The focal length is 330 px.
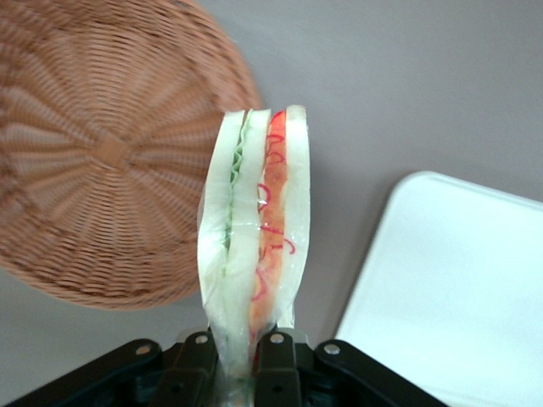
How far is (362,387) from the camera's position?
0.300ft

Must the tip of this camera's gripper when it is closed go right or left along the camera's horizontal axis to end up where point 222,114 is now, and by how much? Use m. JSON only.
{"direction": "left", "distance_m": 0.034}

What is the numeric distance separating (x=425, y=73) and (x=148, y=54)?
24.9 centimetres

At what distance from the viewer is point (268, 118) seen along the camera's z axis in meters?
0.178

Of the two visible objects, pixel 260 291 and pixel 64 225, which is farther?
pixel 64 225

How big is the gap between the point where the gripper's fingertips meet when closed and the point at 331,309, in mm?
231

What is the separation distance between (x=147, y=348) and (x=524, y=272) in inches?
15.60

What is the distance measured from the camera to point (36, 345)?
394 millimetres

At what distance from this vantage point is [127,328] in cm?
38.5

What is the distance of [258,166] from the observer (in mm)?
157

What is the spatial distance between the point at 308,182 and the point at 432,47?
0.231 metres

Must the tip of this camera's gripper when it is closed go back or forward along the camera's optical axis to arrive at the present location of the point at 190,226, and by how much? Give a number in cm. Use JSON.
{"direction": "forward", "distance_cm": 16.7}

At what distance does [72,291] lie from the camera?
310 millimetres

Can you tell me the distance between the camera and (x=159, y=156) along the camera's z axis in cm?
31.2

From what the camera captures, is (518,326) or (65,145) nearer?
(65,145)

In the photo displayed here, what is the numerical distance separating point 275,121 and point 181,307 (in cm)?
27.8

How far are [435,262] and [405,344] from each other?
0.108 metres

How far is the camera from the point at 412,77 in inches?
11.86

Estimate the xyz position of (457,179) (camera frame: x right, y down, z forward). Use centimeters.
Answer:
(18.4, -2.9, 32.7)

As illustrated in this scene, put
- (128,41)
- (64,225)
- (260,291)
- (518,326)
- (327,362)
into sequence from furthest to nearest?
(518,326) → (64,225) → (128,41) → (260,291) → (327,362)

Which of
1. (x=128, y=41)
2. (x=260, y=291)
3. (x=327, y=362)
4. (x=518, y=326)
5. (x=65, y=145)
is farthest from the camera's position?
(x=518, y=326)

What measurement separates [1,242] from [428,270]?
42.6cm

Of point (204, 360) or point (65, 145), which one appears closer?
point (204, 360)

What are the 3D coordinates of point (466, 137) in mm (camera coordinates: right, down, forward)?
(186, -68, 315)

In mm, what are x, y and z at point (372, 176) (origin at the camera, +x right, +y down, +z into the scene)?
(98, -31, 328)

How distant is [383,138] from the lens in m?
0.317

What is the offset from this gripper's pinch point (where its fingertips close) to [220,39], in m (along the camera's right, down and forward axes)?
(-0.027, -0.176, 0.077)
